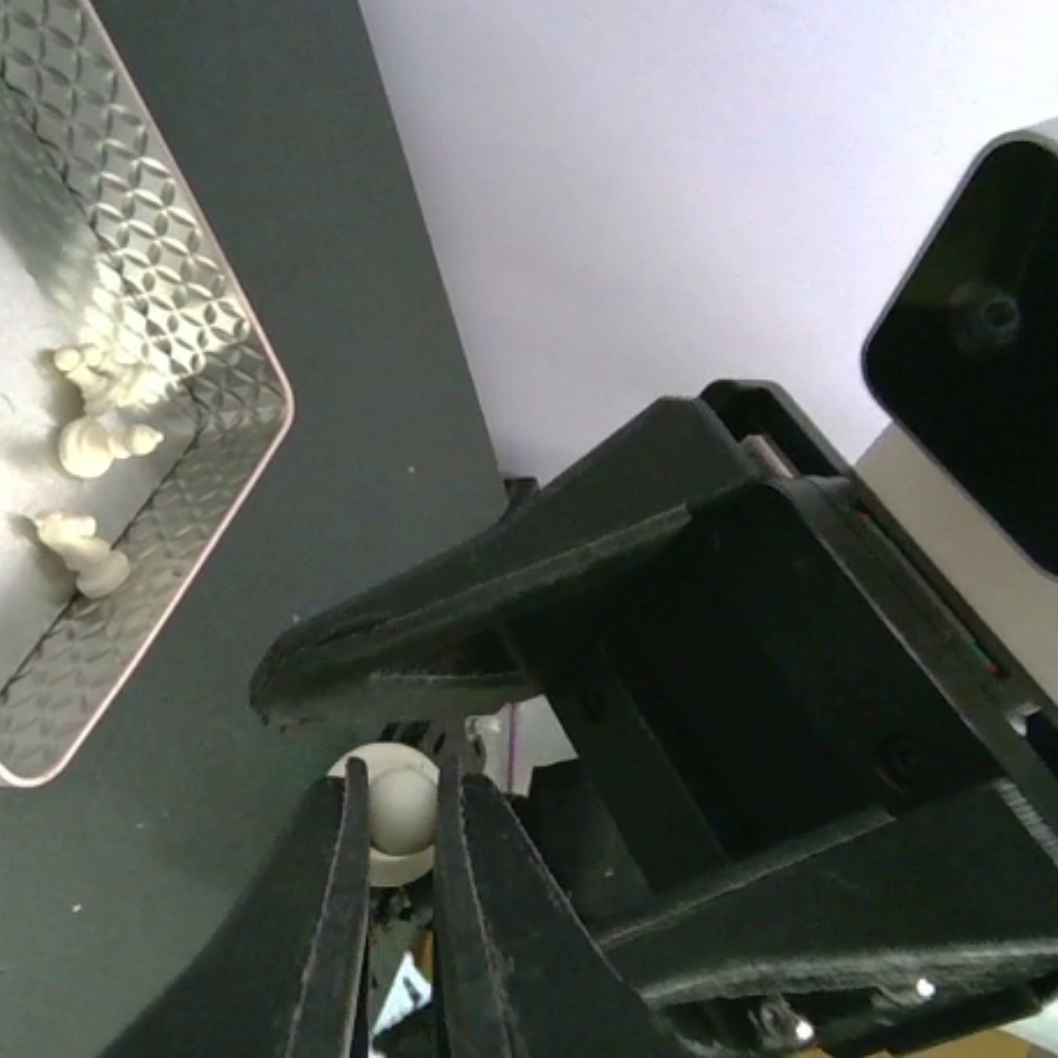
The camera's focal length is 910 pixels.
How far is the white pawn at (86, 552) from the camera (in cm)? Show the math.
Actual size ≈ 3.0 cm
Edges: (56, 512), (115, 590)
Size in pixels = √((115 − 56)² + (590 − 512)²) = 98 px
Depth = focal length × actual size ÷ size in pixels = 910 × 3.0 ÷ 98 = 27.9 cm
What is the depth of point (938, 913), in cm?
9.8
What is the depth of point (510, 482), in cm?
67.6
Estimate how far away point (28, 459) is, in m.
0.28
